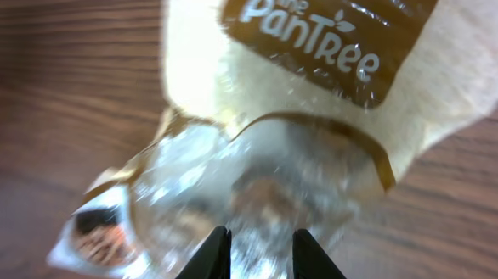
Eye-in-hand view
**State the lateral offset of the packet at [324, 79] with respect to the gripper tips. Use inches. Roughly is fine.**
right 1

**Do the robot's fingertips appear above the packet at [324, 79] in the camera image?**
no

